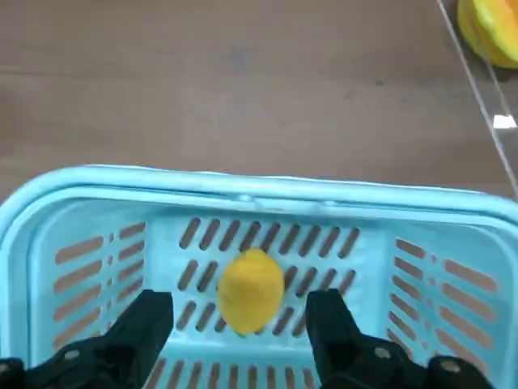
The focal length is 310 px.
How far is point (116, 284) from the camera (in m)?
0.273
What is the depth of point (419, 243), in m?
0.278
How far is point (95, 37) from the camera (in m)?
0.329
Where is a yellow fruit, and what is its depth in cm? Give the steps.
Pixel: (250, 289)
Opposite edges: (223, 318), (278, 263)
Size in pixels = sqrt((278 - 223)^2 + (318 - 263)^2) = 78 px
Real size ≈ 7.5 cm
Distance from the camera = focal length * real size / size in pixels = 310 * 7.5 / 78 = 29.8 cm
